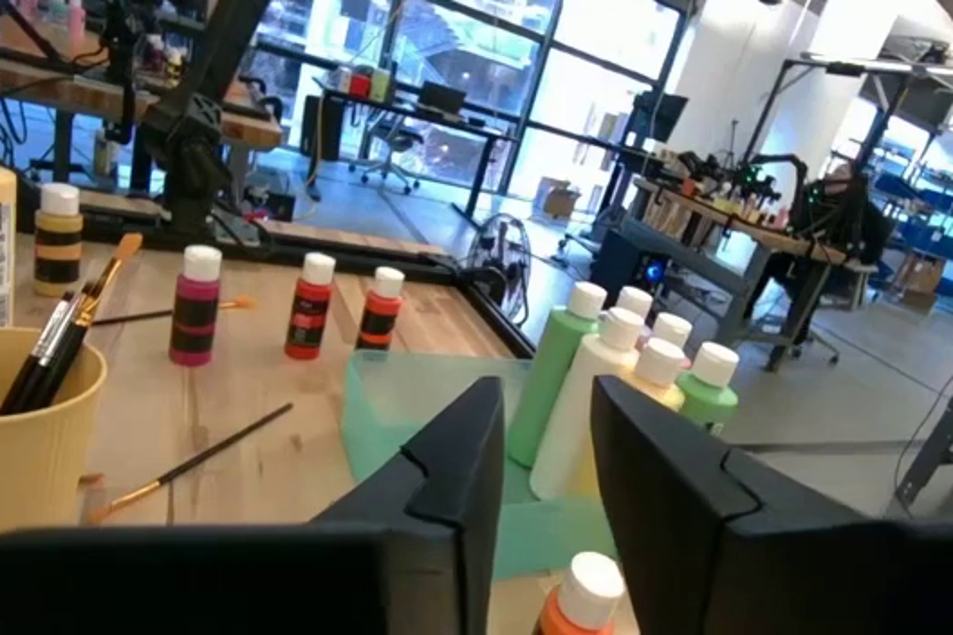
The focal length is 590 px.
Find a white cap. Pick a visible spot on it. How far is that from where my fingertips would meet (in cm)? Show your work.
Where the fingertips would meet: pixel (560, 404), depth ≈ 10.9 cm
White cap: pixel (589, 596), depth ≈ 25.9 cm
Ahead = object depth − fingertip depth = 25.9 − 10.9 = 15.0 cm
Right of the fingertips ≈ 2.7 cm
Down from the fingertips ≈ 11.1 cm
Straight-line distance = √(ahead² + right² + down²) = √(15.0² + 2.7² + 11.1²) = 18.9 cm
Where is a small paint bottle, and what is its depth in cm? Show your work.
Location: (313, 289)
Opposite edges: (301, 357), (320, 253)
Apparent size = √((320 − 301)² + (357 − 253)²) = 106 px
Actual size ≈ 10.2 cm
Depth = focal length × actual size / apparent size = 590 × 10.2 / 106 = 56.8 cm
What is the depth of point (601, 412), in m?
0.101
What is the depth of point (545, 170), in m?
5.214
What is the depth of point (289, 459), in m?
0.428
